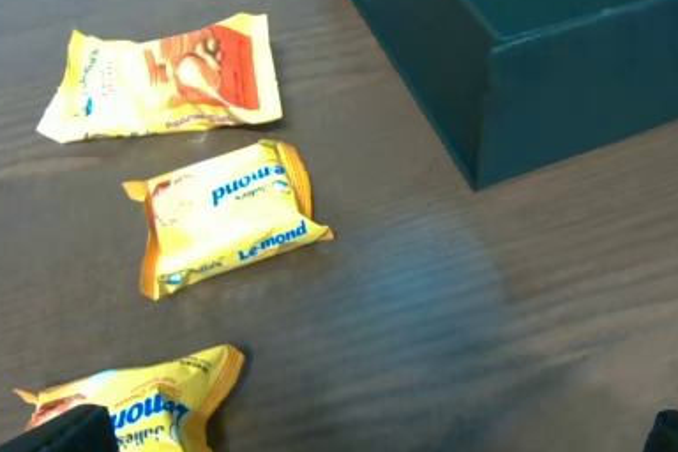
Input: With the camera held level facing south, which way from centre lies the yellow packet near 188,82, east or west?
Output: east
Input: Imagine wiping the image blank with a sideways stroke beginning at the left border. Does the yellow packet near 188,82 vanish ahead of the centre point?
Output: yes
